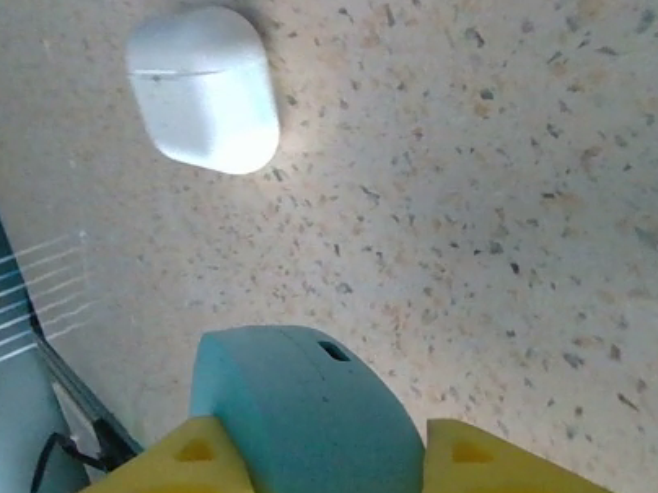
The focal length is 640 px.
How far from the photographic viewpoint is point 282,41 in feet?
0.525

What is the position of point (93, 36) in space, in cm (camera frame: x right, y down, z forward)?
(-9.7, -8.6, 25.9)

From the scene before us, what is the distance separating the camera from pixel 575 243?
11.5cm

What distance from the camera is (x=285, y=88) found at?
0.167 m

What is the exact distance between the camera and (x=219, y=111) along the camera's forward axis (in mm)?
159

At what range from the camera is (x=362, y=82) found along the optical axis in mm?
143

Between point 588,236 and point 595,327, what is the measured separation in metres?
0.018

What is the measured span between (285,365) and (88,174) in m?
0.278

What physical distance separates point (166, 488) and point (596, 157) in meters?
0.082

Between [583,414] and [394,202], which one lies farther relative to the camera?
[394,202]

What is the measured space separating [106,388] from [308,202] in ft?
1.315

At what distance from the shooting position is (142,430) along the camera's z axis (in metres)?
0.471

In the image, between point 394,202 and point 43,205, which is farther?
point 43,205

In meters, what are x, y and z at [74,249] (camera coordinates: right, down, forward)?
(-0.171, 0.002, 0.428)

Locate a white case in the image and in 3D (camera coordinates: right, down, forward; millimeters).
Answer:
[204, 88], at (-31, -39, 158)

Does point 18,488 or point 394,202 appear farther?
point 18,488

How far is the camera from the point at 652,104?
0.094 metres

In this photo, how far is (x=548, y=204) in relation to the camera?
11.7 cm
